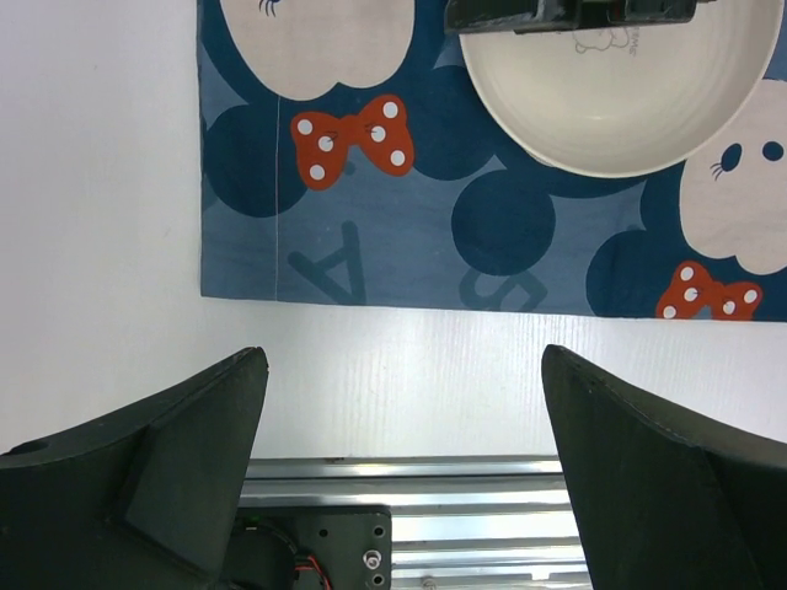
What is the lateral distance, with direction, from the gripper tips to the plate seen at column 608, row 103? right by 13.6 centimeters
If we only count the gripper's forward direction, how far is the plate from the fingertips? about 22.3 centimeters
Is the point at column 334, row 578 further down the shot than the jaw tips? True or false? true
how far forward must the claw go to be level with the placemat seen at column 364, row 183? about 17.9 centimeters
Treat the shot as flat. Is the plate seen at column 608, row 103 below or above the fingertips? above
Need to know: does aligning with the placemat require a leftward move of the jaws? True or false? true
